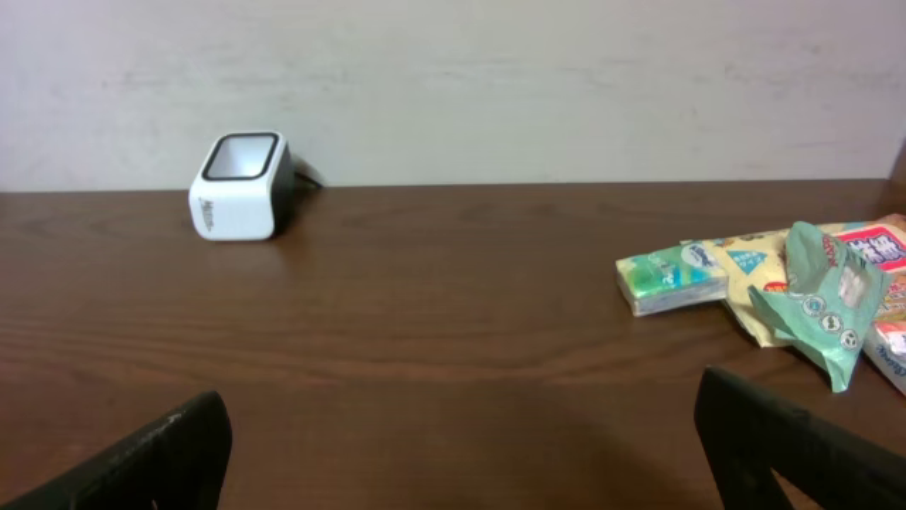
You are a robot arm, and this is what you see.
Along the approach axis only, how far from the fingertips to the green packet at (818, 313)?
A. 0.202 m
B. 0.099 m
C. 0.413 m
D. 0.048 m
A
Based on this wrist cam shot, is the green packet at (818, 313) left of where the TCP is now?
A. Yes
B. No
B
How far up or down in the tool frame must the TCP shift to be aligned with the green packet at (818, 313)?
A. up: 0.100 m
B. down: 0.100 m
B
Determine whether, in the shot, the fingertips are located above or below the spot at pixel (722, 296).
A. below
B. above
A
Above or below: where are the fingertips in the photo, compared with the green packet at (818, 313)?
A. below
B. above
A
